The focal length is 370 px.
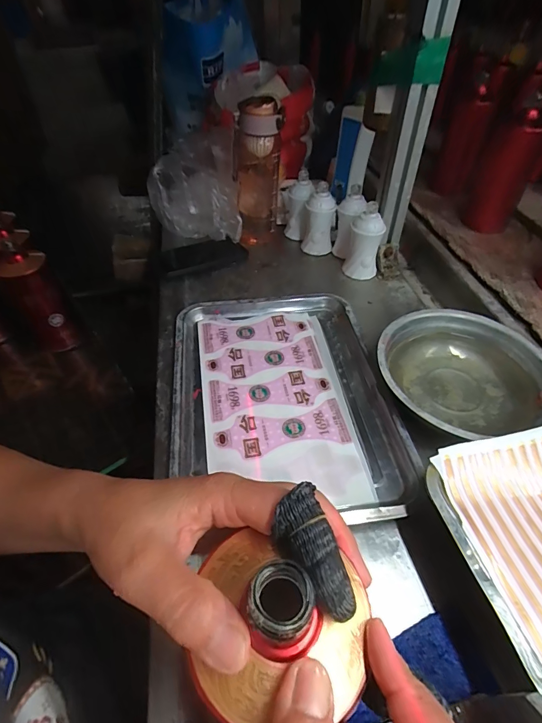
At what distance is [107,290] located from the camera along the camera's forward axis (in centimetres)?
161.9

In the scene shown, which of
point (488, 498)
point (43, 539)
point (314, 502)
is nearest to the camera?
point (314, 502)

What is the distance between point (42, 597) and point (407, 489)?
360 mm

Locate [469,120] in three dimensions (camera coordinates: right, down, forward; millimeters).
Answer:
(398, -484, 745)

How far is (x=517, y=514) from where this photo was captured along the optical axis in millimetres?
316

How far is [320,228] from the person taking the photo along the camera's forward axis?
2.230ft

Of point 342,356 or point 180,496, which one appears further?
point 342,356

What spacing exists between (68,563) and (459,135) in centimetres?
97.7

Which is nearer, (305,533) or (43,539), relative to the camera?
(305,533)

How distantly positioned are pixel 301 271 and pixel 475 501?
0.477 metres

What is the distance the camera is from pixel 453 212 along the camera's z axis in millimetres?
763

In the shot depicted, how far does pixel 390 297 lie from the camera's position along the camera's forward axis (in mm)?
631

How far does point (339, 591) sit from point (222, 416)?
11.90 inches

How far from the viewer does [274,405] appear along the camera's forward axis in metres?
0.455

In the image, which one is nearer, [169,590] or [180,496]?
[169,590]

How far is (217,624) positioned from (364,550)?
0.792ft

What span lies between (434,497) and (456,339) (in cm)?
26.7

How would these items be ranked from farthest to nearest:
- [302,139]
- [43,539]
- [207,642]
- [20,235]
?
[302,139] > [20,235] > [43,539] > [207,642]

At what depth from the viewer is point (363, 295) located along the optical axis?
64.5 centimetres

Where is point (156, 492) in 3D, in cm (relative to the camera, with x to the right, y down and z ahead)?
(-6.0, 6.9, 19.4)

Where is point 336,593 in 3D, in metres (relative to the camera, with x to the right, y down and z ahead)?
(0.027, 0.095, 0.153)

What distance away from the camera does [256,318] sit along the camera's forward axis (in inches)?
22.33

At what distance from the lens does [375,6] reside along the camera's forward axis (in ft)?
4.571
